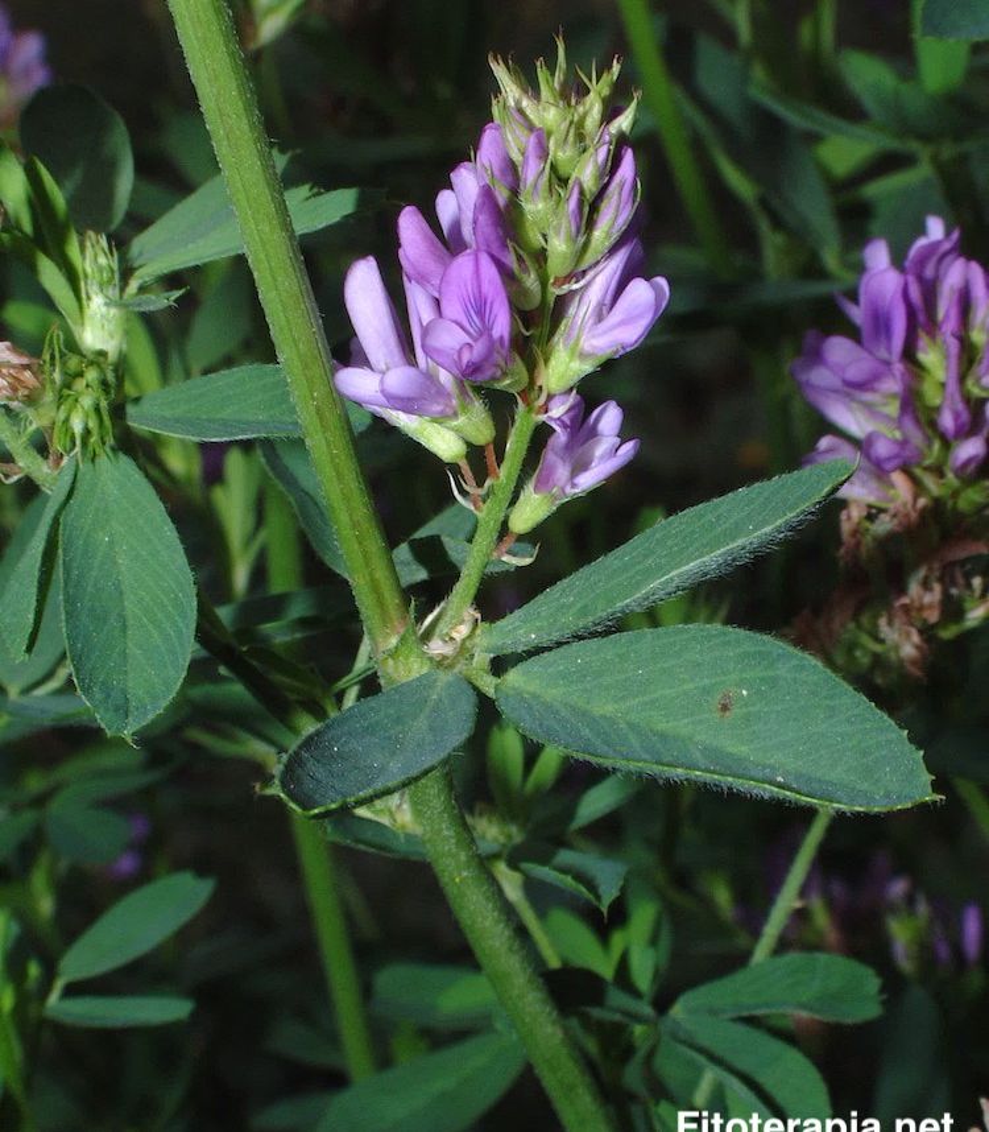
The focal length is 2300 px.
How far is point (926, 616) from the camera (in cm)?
15.9
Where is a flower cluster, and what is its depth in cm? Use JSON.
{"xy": [517, 286], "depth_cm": 12.9}
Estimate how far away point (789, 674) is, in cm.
12.3
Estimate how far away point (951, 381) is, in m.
0.155
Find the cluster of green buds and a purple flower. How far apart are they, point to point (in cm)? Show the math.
Cluster of green buds: pixel (567, 164), depth ≈ 12.7 cm
Purple flower: pixel (605, 315), depth ≈ 12.9 cm
Offset in the image plane ≈ 0.9 cm
Depth offset = 12.9 - 12.7 = 0.2 cm
Distance = √(offset in the image plane² + depth offset²) = √(0.9² + 0.2²) = 0.9 cm
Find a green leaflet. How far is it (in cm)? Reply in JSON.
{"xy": [715, 717], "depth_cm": 12.3}
